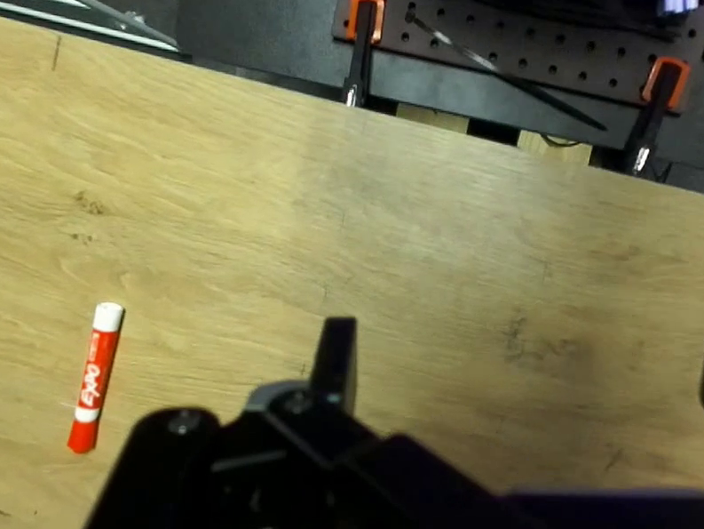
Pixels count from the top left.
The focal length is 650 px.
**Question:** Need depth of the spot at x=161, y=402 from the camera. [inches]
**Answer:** 20.4 inches

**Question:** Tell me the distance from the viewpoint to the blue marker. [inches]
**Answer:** not in this picture

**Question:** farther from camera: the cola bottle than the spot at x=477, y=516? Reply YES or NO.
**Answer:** no cola bottle in view

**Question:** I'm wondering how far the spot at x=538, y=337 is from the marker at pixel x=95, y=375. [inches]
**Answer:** 13.4 inches

